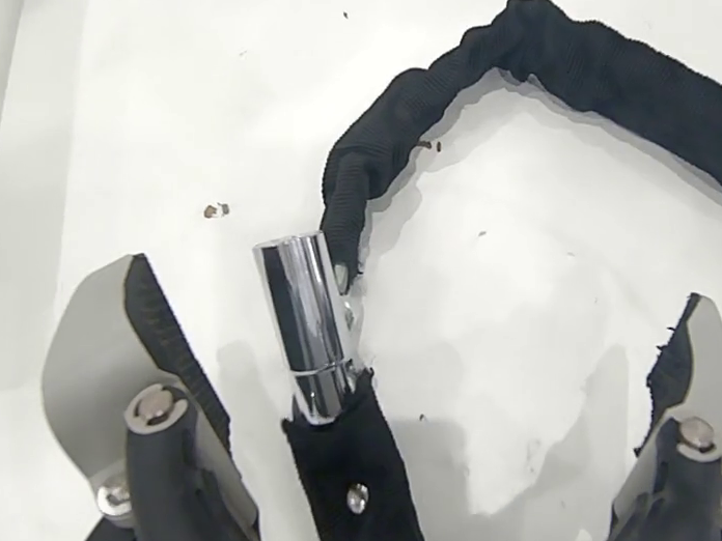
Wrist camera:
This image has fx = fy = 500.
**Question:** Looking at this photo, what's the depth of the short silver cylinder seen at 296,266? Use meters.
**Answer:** Maybe 0.126 meters.

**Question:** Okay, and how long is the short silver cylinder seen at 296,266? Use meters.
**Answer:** It's 0.048 meters long.

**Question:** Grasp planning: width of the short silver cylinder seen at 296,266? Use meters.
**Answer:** My estimate is 0.018 meters.

